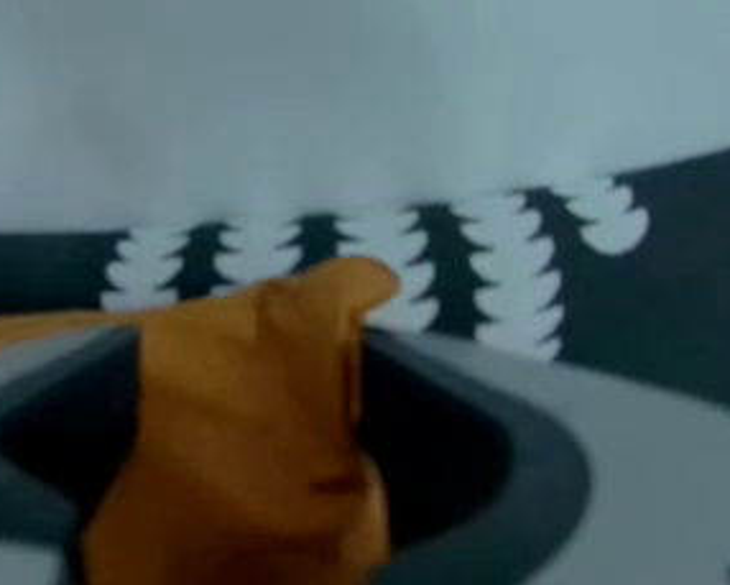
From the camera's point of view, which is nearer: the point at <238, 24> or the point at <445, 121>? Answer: the point at <238, 24>
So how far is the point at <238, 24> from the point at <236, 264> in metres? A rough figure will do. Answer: 0.13 m
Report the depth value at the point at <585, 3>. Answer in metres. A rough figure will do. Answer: 0.17 m
